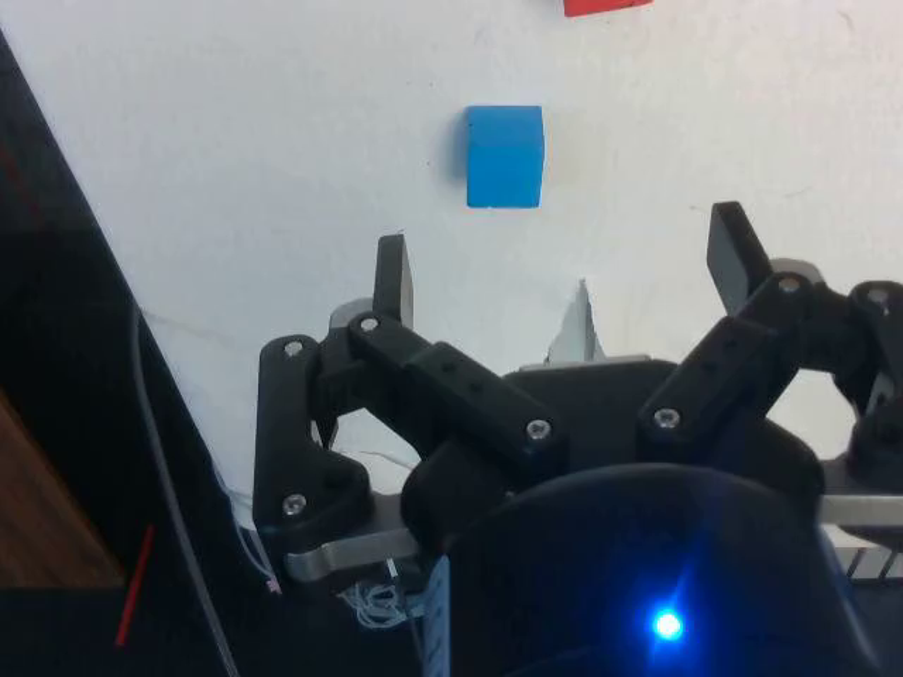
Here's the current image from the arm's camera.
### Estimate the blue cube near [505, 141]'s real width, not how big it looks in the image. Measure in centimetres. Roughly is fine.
The true width of the blue cube near [505, 141] is 5 cm.

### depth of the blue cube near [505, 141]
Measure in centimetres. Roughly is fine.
The blue cube near [505, 141] has a depth from the camera of 56 cm.

